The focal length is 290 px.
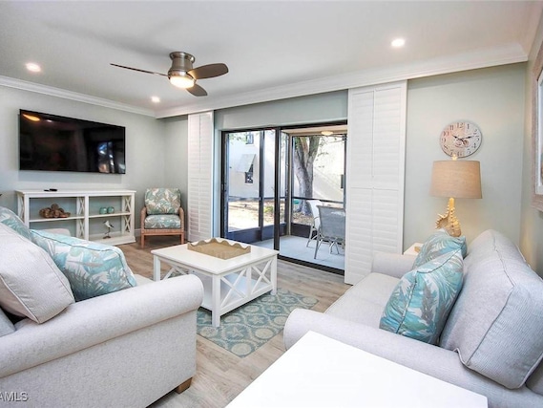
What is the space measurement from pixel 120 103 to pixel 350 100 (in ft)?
12.8

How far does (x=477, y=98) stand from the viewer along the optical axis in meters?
2.78

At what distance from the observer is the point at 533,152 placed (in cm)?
185

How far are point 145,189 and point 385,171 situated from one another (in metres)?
4.36

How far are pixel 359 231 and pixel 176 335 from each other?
2.44 m

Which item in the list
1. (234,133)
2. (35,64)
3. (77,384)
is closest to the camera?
(77,384)

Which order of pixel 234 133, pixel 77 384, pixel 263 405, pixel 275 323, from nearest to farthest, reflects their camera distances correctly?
pixel 263 405 → pixel 77 384 → pixel 275 323 → pixel 234 133

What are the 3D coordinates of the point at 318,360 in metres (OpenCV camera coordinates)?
(0.13, 0.45, 0.85)

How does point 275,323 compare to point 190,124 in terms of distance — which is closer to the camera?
point 275,323

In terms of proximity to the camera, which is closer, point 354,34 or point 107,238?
point 354,34

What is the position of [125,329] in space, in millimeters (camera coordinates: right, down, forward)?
(-635, 543, 1266)

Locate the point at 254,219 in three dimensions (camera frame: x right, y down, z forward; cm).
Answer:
(-31, 27, 517)

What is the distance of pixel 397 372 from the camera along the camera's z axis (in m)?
0.82

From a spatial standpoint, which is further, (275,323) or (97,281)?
(275,323)

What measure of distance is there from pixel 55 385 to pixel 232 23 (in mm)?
2500

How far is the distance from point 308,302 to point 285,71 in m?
2.51

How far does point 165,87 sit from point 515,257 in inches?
165

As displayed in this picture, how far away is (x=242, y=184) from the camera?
198 inches

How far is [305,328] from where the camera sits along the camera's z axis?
119cm

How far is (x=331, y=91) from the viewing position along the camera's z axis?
3582mm

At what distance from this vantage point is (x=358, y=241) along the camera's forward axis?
3408mm

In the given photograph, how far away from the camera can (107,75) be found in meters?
3.58

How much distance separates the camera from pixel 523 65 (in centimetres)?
261
